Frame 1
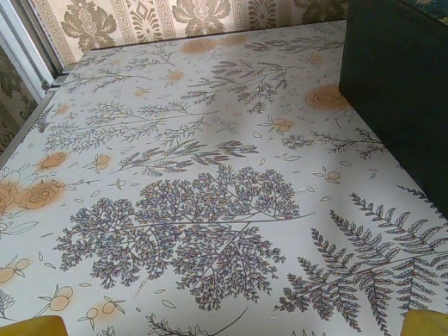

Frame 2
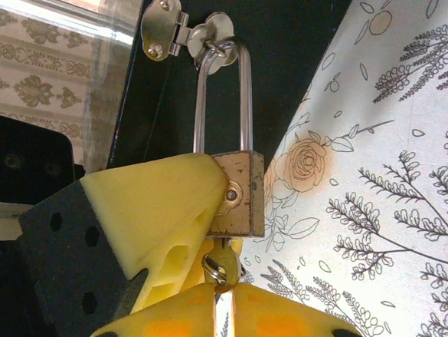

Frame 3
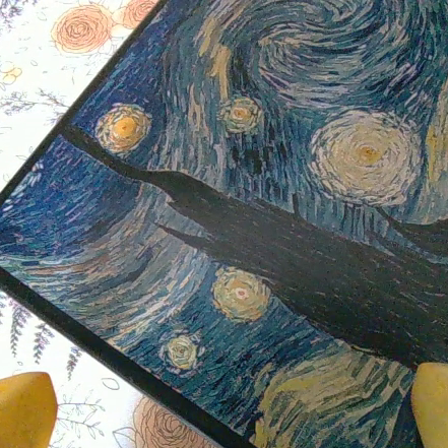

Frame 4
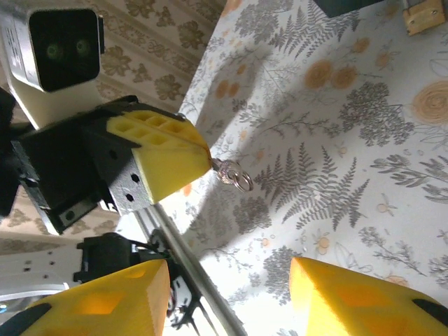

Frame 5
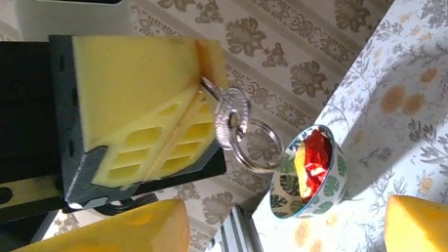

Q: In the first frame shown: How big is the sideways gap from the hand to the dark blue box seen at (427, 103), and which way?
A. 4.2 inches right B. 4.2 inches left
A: A. 4.2 inches right
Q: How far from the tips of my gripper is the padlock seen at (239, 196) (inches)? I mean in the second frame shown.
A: 1.3 inches
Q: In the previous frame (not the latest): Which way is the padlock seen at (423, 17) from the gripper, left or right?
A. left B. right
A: B. right
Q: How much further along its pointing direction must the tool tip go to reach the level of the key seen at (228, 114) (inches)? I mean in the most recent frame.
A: 0.5 inches
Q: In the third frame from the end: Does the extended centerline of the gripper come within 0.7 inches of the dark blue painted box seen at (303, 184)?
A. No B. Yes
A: A. No
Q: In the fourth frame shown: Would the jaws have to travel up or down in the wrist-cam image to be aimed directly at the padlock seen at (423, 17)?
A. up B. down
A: A. up
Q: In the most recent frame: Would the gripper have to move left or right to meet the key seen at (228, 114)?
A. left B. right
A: A. left
